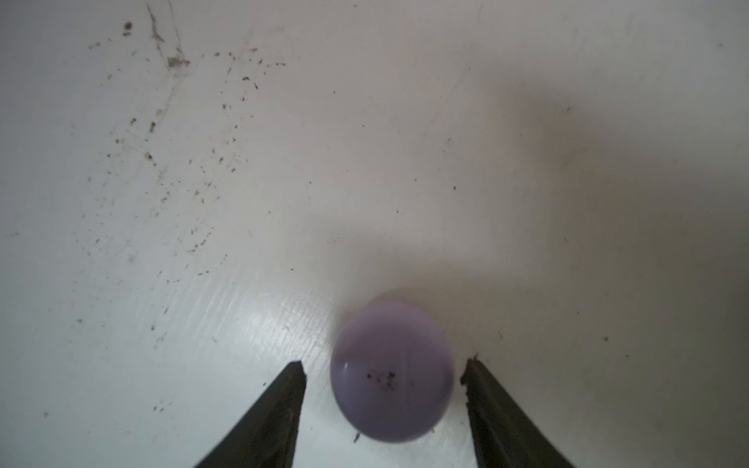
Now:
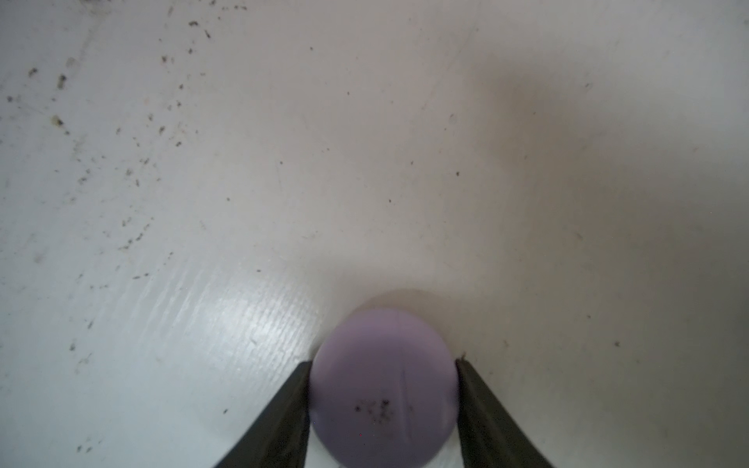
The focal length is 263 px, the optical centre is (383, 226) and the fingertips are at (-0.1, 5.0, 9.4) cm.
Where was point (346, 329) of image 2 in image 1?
[361, 317]
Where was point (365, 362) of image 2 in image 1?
[375, 341]
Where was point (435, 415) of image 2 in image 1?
[432, 391]
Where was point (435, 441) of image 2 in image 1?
[432, 414]
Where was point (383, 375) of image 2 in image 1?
[391, 352]
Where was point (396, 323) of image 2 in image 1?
[401, 311]
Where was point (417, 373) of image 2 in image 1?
[419, 354]
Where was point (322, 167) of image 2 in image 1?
[342, 185]
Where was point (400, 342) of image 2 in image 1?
[404, 326]
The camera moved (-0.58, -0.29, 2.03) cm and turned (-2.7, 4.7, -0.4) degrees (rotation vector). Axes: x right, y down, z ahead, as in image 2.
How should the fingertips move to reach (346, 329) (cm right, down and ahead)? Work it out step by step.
In image 1: (361, 317)
Lens distortion: small
With the camera's turn undone = (361, 317) rotated by (2.7, -4.7, 0.4) degrees = (339, 304)
Disparity in y = 304 - 329 = -25 px
Pixels from centre = 304 - 226 = 78 px
Depth = (focal length * move down - pixels from centre * move ahead) / disparity = (263 * (-0.29) - 78 * 2.03) / (-25) = (-76.27 - 158.34) / (-25) = -234.61 / (-25) = 9.4 cm
Right of the camera ~ -1.3 cm
Down from the camera ~ 3.4 cm
From the fingertips = (right, down, depth) - fingertips = (-1.3, 3.4, 9.4) - (-0.1, 5.0, 9.4) = (-1.2, -1.6, 0.0) cm
Between the fingers? maybe
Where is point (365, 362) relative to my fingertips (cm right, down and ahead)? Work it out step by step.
In image 1: (375, 341)
Lens distortion: small
With the camera's turn undone = (375, 341) rotated by (2.7, -4.7, 0.4) degrees = (353, 327)
Disparity in y = 327 - 362 = -35 px
Pixels from centre = 327 - 226 = 101 px
Depth = (focal length * move down - pixels from centre * move ahead) / disparity = (263 * (-0.29) - 101 * 2.03) / (-35) = (-76.27 - 205.03) / (-35) = -281.3 / (-35) = 8.0 cm
Right of the camera ~ -0.6 cm
Down from the camera ~ 3.9 cm
From the fingertips = (right, down, depth) - fingertips = (-0.6, 3.9, 8.0) - (-0.1, 5.0, 9.4) = (-0.5, -1.1, -1.4) cm
Between the fingers? maybe
